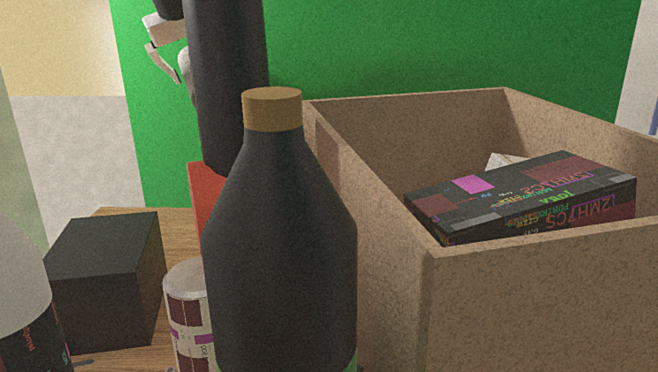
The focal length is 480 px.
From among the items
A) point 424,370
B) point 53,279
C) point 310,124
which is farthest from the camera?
point 310,124

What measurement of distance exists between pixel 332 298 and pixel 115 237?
38.9cm

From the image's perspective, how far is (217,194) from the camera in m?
0.496

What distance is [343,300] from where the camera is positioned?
261mm

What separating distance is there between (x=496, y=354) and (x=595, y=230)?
0.100 m

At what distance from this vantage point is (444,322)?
288 mm

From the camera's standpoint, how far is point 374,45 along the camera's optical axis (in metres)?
0.905

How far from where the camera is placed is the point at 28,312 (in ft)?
1.084

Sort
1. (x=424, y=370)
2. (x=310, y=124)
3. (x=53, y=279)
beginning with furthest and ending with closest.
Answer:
(x=310, y=124) → (x=53, y=279) → (x=424, y=370)

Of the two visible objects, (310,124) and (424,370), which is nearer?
(424,370)

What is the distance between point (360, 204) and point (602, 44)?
2.404ft

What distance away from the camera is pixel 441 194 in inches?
16.00

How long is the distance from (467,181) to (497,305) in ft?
0.495

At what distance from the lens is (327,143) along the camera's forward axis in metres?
0.498

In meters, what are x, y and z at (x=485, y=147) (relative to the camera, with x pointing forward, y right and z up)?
(0.709, 0.231, 0.058)

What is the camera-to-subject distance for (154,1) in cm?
72.4

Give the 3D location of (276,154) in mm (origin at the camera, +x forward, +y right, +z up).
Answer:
(239, -26, 16)

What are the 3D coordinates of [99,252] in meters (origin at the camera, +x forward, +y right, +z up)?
(0.525, -0.246, -0.071)

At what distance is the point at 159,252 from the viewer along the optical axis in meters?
0.612

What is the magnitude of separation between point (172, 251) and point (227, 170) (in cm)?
26.6

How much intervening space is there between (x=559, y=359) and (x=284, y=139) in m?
0.245

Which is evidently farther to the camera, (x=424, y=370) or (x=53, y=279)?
(x=53, y=279)
